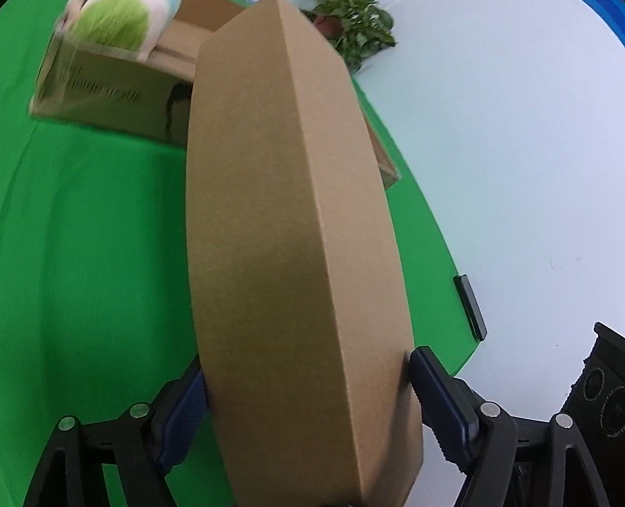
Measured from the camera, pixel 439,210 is 33.3 inches away.
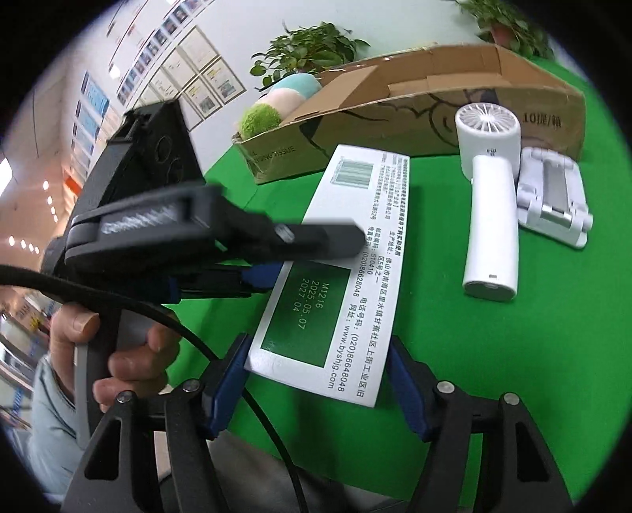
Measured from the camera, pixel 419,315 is 5.8 inches away.
